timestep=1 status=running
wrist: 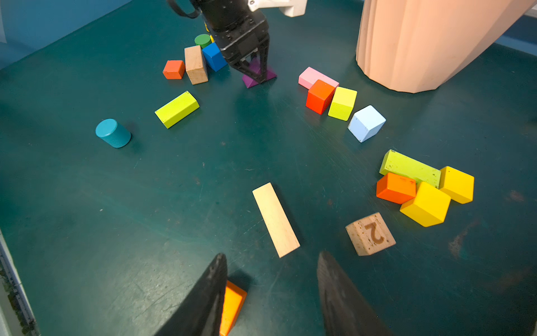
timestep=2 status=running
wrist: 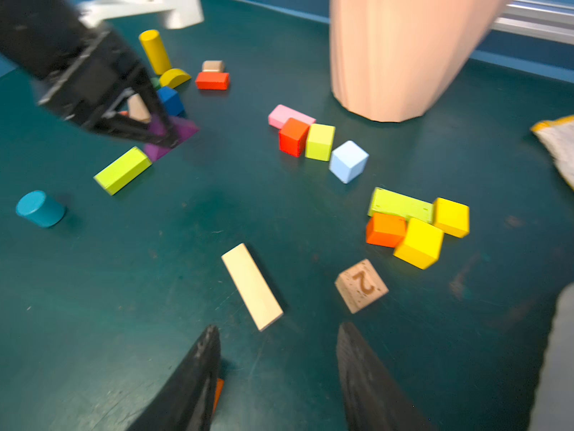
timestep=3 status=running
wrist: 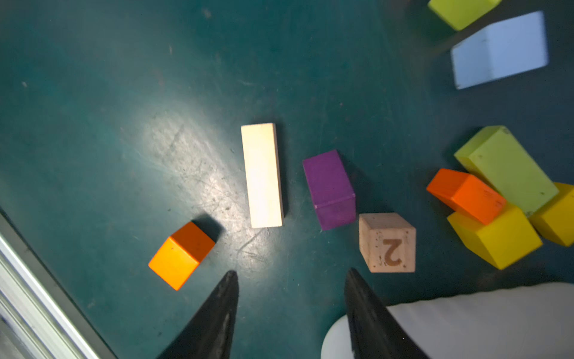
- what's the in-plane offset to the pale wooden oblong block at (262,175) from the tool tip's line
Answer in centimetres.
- Left by 2.0 centimetres and up by 1.5 centimetres
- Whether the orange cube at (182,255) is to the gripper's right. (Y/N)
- N
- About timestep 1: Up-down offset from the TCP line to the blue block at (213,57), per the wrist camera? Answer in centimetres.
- Up by 8.8 centimetres
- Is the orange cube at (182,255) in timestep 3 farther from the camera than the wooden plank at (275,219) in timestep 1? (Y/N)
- N
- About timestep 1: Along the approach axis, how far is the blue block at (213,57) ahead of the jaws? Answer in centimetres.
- Roughly 31.1 centimetres
